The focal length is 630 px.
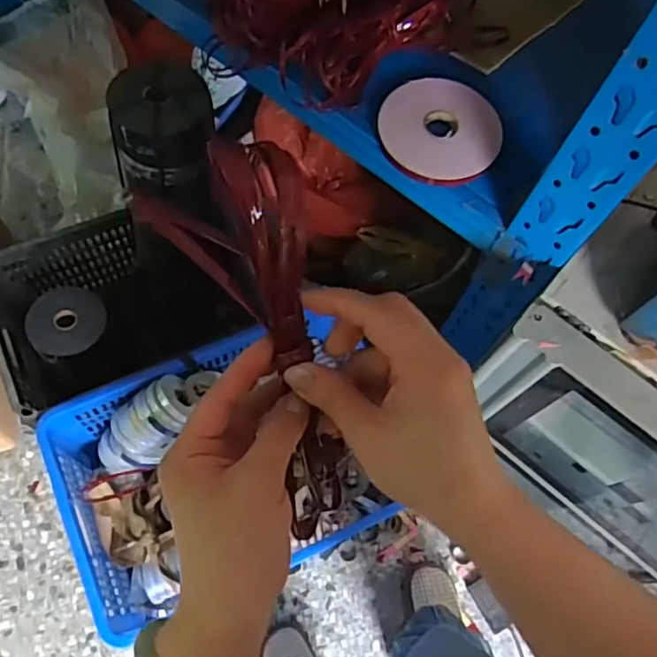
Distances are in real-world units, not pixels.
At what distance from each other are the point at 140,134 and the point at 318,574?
3.045 ft

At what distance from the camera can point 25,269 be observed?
1.251m

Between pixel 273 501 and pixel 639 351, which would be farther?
pixel 639 351

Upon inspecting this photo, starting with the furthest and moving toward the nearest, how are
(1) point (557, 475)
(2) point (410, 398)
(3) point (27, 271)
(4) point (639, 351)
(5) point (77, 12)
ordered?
(5) point (77, 12), (3) point (27, 271), (1) point (557, 475), (4) point (639, 351), (2) point (410, 398)

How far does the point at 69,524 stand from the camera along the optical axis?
1016 millimetres

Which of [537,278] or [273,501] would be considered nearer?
[273,501]

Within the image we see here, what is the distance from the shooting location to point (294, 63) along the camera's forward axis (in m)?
0.729

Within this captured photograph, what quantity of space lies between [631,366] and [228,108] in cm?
115.5

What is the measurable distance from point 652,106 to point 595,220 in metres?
0.140

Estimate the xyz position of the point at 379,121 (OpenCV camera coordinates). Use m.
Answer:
(0.060, -0.244, 0.739)

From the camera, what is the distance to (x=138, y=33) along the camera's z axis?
155.5 centimetres

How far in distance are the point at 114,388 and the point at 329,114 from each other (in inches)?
26.48

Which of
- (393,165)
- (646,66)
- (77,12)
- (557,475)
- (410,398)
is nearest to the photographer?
(410,398)

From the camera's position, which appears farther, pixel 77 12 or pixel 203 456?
pixel 77 12

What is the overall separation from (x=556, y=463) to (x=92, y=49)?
53.63 inches

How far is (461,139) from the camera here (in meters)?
0.739

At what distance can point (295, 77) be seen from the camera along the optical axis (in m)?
0.733

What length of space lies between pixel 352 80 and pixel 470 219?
0.704ft

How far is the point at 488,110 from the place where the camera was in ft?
2.476

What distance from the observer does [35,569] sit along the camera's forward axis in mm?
1265

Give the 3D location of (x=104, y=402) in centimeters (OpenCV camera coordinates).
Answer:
(-41.3, 13.7, 114.3)

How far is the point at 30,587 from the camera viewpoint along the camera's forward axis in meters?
1.251

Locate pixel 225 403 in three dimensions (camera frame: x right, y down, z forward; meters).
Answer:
(-0.054, 0.039, 0.325)
